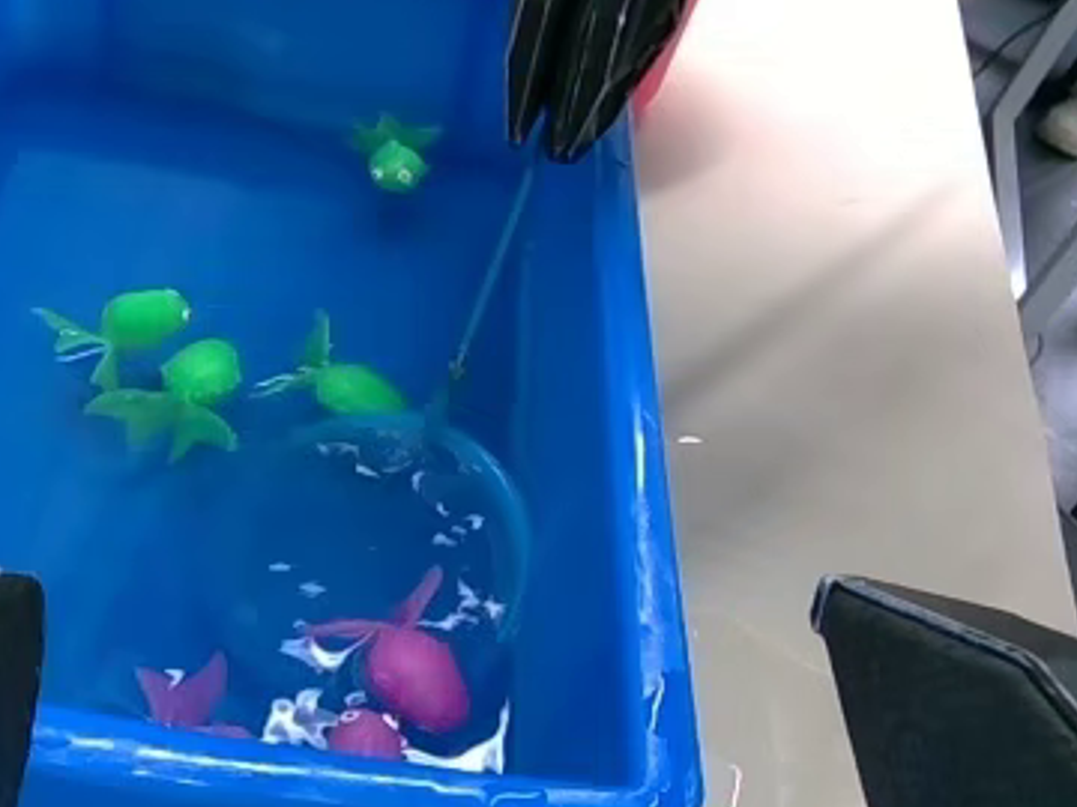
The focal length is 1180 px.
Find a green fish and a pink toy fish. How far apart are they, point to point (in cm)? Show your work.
Green fish: pixel (139, 321), depth ~ 28.6 cm
Pink toy fish: pixel (417, 682), depth ~ 23.6 cm
Difference across the image ~ 10.6 cm
Depth difference = 28.6 - 23.6 = 5.0 cm
Straight-line distance = sqrt(difference across the image**2 + depth difference**2) = sqrt(10.6**2 + 5.0**2) = 11.7 cm
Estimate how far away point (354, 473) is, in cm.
27.4
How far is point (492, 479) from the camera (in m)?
0.271
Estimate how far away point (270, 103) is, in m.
0.342
